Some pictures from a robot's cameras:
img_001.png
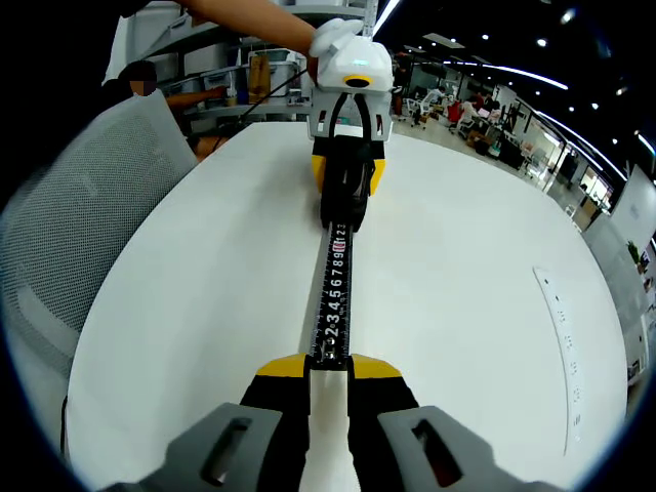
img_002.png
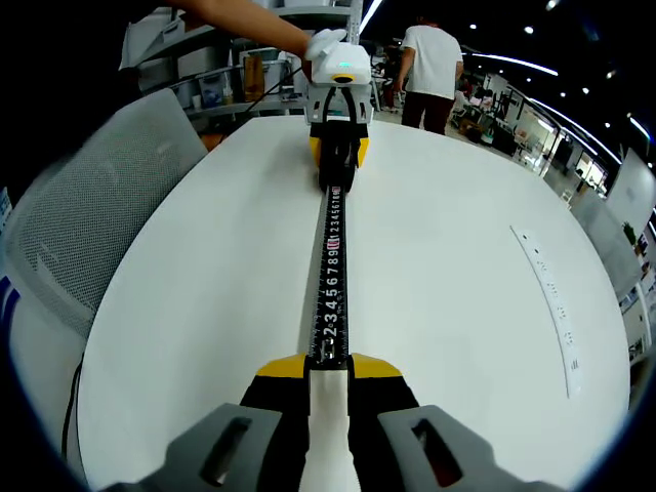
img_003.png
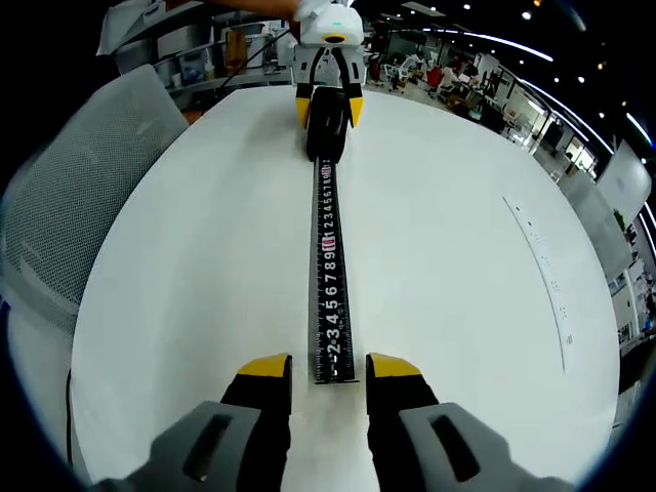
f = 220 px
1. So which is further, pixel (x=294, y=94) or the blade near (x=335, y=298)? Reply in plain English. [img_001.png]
Of the two, pixel (x=294, y=94) and the blade near (x=335, y=298), the farther is pixel (x=294, y=94).
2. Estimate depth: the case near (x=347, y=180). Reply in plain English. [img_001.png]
The case near (x=347, y=180) appears at a camera distance of 0.190 metres.
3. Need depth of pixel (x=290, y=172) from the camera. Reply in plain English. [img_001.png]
The picture puts pixel (x=290, y=172) at a depth of 0.309 metres.
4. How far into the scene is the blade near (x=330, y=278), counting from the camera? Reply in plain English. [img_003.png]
The blade near (x=330, y=278) is at a depth of 0.154 metres.
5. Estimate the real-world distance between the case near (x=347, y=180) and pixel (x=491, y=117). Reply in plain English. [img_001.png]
The distance separating the case near (x=347, y=180) and pixel (x=491, y=117) is roughly 5.125 metres.
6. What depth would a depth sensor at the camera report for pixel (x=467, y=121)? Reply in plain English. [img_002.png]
The depth of pixel (x=467, y=121) is 3.105 metres.
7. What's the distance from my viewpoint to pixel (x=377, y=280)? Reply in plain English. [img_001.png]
The range from the camera to pixel (x=377, y=280) is 0.193 metres.
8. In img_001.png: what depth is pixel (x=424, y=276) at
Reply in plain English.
The camera depth at pixel (x=424, y=276) is 0.202 metres.
